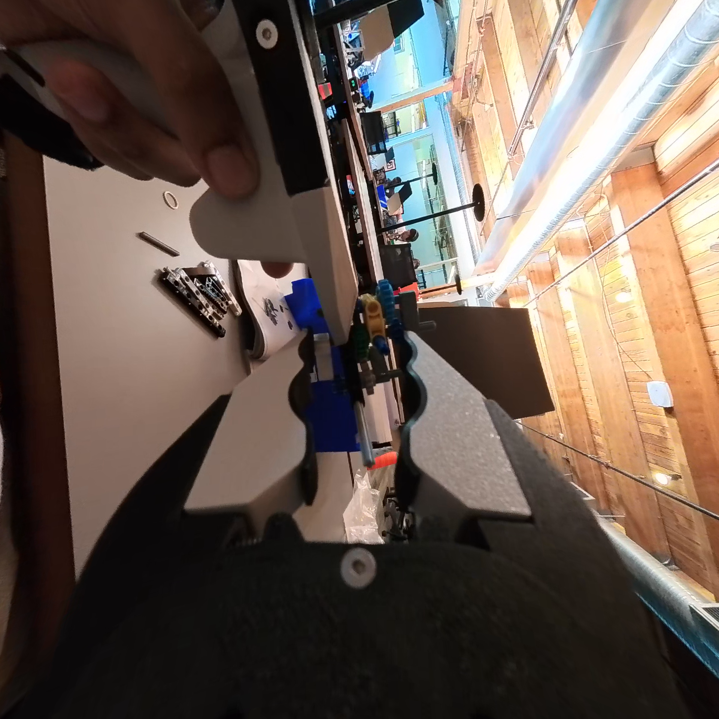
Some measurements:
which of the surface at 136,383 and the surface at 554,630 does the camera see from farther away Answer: The surface at 136,383 sits farther back.
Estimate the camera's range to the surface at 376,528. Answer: The depth is 26.4 inches.
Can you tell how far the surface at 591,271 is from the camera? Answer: I'd estimate 160.0 inches.
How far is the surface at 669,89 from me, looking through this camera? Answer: Roughly 73.0 inches from the viewpoint.
